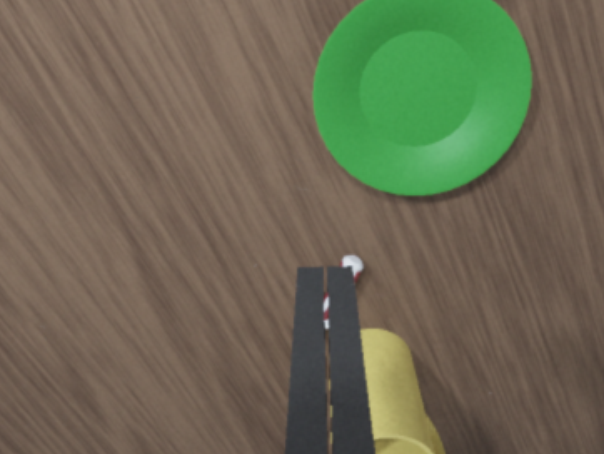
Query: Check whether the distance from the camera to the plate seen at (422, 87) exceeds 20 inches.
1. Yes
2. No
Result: 2
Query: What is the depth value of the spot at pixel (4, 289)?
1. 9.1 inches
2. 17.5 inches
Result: 2
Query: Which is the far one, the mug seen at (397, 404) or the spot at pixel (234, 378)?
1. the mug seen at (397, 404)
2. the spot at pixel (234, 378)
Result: 2
